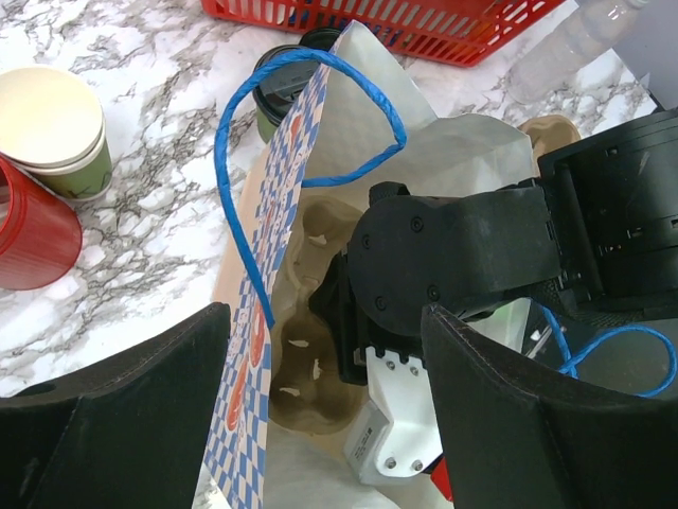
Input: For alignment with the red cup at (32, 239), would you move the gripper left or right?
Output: For the red cup at (32, 239), it's left.
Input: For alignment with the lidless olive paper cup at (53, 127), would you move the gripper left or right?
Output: For the lidless olive paper cup at (53, 127), it's left.
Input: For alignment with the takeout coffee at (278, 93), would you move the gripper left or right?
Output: For the takeout coffee at (278, 93), it's left.
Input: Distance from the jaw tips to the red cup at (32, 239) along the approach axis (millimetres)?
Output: About 149mm along the axis.
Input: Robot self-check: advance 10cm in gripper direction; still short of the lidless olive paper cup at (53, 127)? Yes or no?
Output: Yes
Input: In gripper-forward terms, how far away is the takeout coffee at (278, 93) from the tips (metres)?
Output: Roughly 0.300m ahead of the tips.
